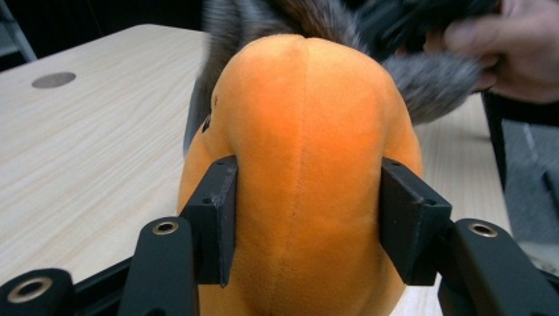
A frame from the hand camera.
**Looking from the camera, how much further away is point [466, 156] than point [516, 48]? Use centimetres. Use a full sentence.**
The distance from the camera to point [466, 156] exceeds that to point [516, 48] by 9.2 centimetres.

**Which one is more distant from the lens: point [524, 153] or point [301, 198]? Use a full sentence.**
Ranking point [524, 153] and point [301, 198] by depth, the farther comes out as point [524, 153].

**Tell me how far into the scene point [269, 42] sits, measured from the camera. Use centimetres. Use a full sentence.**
Along the camera's viewing axis, point [269, 42] is 8.8 centimetres out.

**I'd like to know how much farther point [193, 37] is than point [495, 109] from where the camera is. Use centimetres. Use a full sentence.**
In this image, point [193, 37] is behind point [495, 109] by roughly 21.3 centimetres.

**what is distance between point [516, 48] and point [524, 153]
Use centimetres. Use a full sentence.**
The real-world distance between point [516, 48] and point [524, 153] is approximately 149.7 centimetres.

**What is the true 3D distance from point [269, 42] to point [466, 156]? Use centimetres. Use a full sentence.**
The real-world distance between point [269, 42] and point [466, 156] is approximately 25.2 centimetres.

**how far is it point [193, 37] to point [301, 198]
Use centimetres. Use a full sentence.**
The actual distance between point [193, 37] and point [301, 198] is close to 50.7 centimetres.

